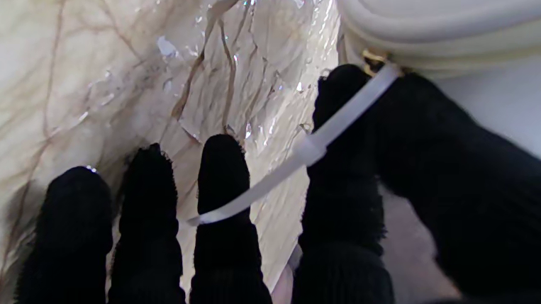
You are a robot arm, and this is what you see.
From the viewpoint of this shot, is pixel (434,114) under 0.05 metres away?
no
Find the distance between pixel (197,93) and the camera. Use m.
around 0.174 metres
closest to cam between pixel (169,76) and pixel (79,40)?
pixel (79,40)
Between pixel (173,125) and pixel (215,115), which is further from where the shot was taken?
pixel (215,115)
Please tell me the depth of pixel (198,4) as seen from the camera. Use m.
around 0.152 metres
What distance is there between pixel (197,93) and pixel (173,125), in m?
around 0.020 metres
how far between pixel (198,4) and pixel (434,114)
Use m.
around 0.106 metres
